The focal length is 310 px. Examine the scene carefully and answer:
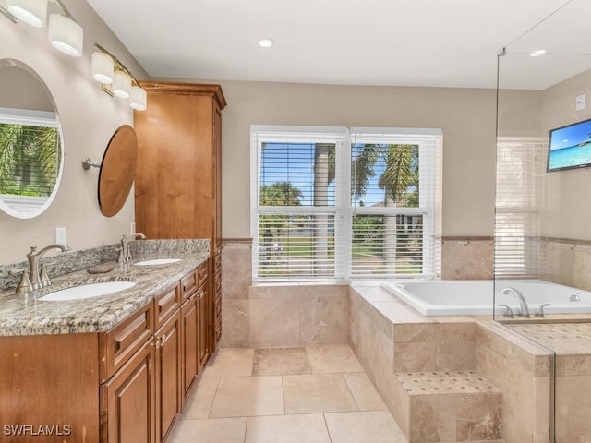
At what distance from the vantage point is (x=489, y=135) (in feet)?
10.4

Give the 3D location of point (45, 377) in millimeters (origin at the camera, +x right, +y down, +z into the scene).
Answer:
(-786, 493, 982)

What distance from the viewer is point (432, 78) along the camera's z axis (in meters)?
2.95

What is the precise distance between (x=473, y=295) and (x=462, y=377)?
1.30 metres

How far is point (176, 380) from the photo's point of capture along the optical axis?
1.75 m

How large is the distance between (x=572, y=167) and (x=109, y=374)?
9.03ft

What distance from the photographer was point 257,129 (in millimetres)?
2998

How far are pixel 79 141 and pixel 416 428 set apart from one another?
2549 mm

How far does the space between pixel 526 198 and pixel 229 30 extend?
2.46 meters

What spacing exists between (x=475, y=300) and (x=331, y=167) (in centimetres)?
188

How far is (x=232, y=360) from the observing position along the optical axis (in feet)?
8.97

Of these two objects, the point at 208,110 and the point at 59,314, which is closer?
the point at 59,314

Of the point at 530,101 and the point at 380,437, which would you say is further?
the point at 530,101

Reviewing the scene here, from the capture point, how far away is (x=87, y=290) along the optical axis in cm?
151

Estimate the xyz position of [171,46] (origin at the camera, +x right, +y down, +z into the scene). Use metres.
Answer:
(-0.96, -1.35, 2.40)

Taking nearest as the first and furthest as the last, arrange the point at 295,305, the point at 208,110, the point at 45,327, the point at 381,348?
the point at 45,327 → the point at 381,348 → the point at 208,110 → the point at 295,305

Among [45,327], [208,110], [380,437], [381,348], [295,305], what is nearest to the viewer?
[45,327]

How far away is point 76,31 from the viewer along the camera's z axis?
4.85 feet

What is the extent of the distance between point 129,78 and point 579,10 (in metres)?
2.91

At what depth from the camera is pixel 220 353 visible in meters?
2.86

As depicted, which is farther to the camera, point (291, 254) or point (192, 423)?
point (291, 254)

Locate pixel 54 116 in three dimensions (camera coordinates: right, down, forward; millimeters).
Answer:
(-1243, -541, 1612)

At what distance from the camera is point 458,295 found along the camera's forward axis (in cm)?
297
